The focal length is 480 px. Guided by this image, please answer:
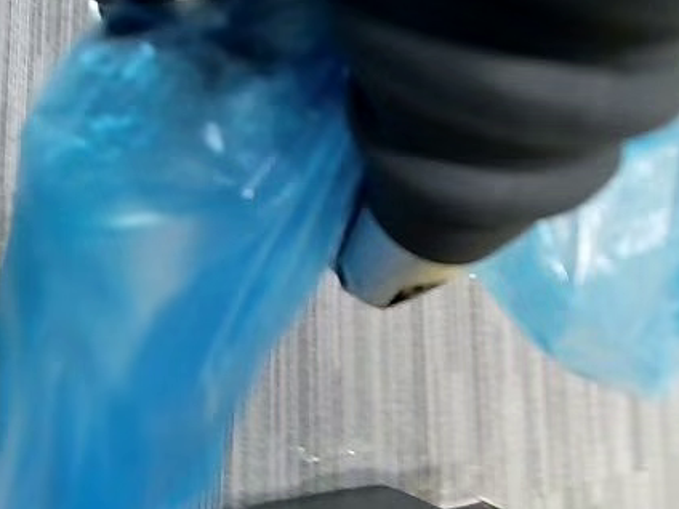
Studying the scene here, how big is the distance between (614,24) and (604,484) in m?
1.035

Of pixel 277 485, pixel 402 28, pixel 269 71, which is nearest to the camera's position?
pixel 402 28

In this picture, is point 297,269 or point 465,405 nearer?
point 297,269

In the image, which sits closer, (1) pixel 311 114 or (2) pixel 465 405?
(1) pixel 311 114

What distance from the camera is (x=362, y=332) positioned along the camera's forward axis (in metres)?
0.679

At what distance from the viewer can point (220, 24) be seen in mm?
83

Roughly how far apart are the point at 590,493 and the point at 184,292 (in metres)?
0.985

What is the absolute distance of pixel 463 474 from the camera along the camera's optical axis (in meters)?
0.739

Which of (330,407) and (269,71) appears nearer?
(269,71)

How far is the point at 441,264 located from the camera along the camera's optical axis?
0.294 ft

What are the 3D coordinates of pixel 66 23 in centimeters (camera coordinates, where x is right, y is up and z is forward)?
(-31.4, 26.7, 53.3)

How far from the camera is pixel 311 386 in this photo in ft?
2.070

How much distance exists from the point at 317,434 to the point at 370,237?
0.587m

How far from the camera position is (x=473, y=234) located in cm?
7.8

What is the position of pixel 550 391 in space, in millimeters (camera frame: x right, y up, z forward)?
(356, -231, 850)

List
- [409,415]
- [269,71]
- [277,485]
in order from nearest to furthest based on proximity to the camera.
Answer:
[269,71] → [277,485] → [409,415]

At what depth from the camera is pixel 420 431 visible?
2.329ft

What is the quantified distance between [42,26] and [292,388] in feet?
1.704

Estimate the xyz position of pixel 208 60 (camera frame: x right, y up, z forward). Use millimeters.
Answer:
(-24, 36, 88)

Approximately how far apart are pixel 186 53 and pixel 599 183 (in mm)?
74

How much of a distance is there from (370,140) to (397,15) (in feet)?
0.068

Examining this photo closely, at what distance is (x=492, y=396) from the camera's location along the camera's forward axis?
787 millimetres

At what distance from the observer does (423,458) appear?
0.706 metres
